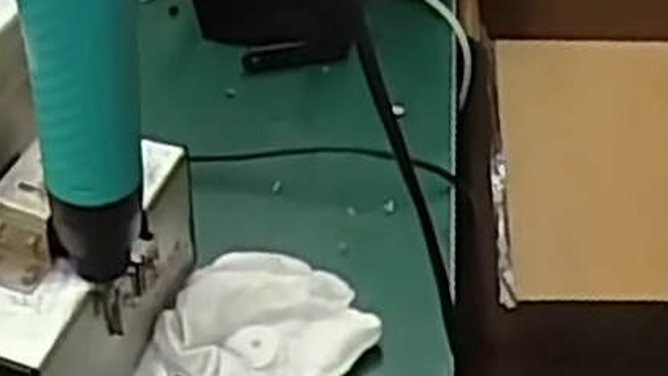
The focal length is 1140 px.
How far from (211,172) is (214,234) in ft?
0.155

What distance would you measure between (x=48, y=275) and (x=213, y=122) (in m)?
0.187

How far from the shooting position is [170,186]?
0.470m

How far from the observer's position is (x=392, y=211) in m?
0.558

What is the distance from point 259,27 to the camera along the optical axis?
64.6cm

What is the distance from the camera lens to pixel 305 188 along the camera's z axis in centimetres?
56.1

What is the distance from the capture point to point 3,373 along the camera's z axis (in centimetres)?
39.3

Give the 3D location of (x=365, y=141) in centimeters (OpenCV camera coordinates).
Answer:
(1.6, -2.3, 57.1)

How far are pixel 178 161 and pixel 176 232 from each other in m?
0.036

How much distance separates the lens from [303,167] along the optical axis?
1.844ft

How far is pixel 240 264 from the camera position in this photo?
0.502 meters

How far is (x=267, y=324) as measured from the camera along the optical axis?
0.490m

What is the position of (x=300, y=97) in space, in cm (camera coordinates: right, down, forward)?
(-1.8, -4.9, 61.7)

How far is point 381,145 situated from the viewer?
573mm

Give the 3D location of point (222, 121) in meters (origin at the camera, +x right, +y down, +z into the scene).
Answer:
(-0.058, -0.035, 0.590)

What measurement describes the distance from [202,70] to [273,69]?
0.040m
